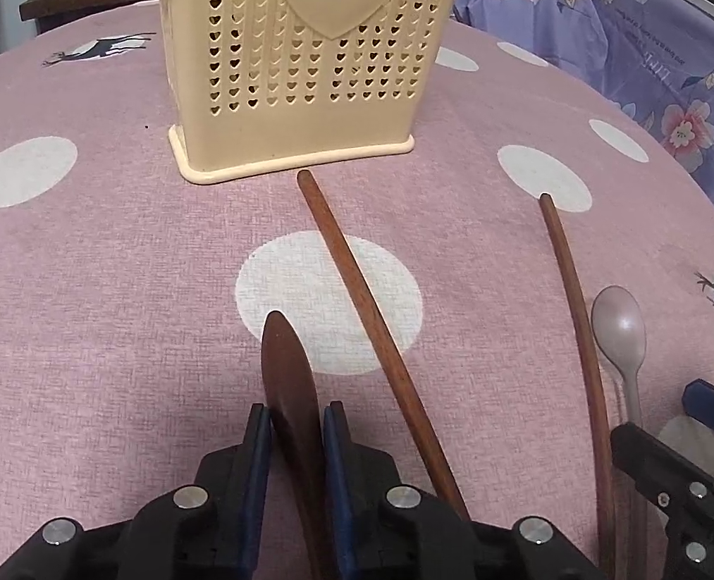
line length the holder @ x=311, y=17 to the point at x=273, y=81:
3.4 cm.
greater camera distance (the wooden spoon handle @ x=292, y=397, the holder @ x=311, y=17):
The holder.
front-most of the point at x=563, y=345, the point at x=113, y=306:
The point at x=113, y=306.
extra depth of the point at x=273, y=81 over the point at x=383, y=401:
3.1 cm.
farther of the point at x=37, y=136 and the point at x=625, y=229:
The point at x=625, y=229.
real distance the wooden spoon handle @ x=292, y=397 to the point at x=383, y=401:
3.3 cm.
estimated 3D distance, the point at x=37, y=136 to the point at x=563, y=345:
31.2 cm.
